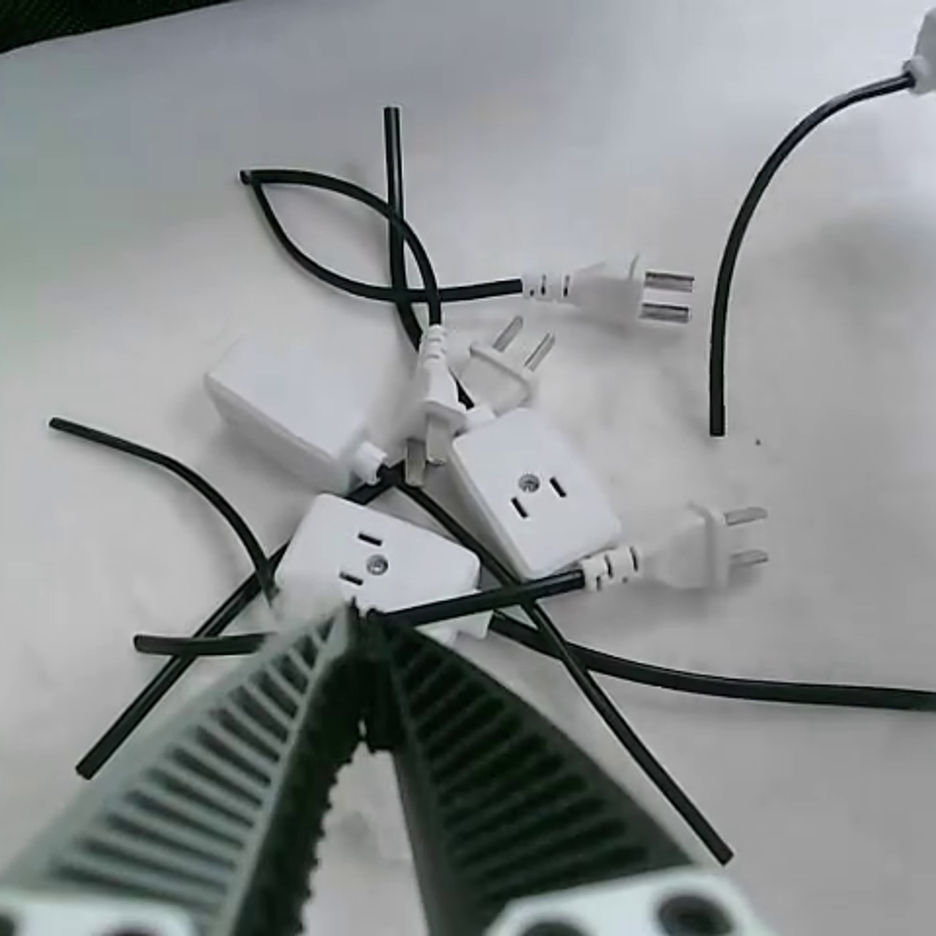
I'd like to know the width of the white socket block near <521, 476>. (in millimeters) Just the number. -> 30
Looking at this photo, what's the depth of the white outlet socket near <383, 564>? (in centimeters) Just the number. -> 21.7
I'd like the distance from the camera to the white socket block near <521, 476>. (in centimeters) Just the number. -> 21.9
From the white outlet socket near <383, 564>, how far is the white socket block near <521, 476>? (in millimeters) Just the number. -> 40
